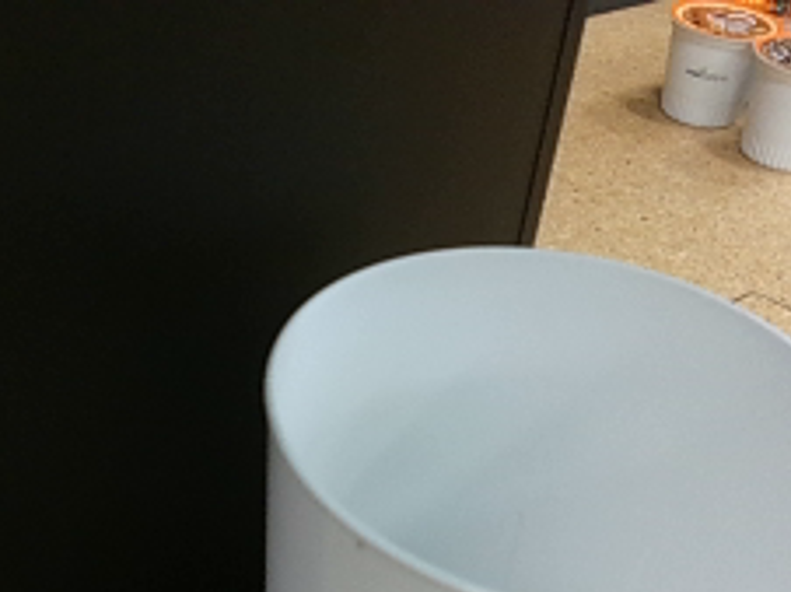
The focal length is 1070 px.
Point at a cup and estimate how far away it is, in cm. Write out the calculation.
Pixel: (712, 33)
Opposite edges: (670, 59), (750, 70)
Apparent size = √((750 - 670)² + (70 - 59)²) = 81 px
Real size ≈ 3.4 cm
Distance from the camera = focal length × real size / apparent size = 1070 × 3.4 / 81 = 44.9 cm
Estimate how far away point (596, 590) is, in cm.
16.6
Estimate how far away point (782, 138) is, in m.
0.450
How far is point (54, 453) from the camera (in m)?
0.147
